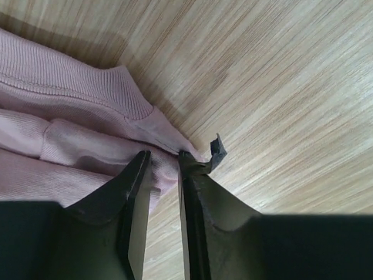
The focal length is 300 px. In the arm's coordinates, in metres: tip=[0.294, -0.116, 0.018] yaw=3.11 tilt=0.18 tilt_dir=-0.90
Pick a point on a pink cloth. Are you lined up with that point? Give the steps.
Pink cloth: at (14, 113)
Spot straight below the gripper: (163, 157)
Gap right in the image: about -0.064 m
Gap up in the image: about 0.027 m
Image right, in the arm's axes = (cos(yaw), sin(yaw)) = (cos(3.11), sin(3.11)) = (-1.000, 0.032)
Image up, in the arm's axes = (-sin(yaw), cos(yaw)) = (-0.032, -1.000)
Move = gap right * image right + gap up * image up = -0.064 * (-1.000, 0.032) + 0.027 * (-0.032, -1.000) = (0.063, -0.029) m
New position = tip + move = (0.294, -0.116) + (0.063, -0.029) = (0.357, -0.145) m
Distance to move = sqrt(0.063^2 + (-0.029)^2) = 0.069 m
Lined up (within 0.02 m)? 0.069 >= 0.02, so no
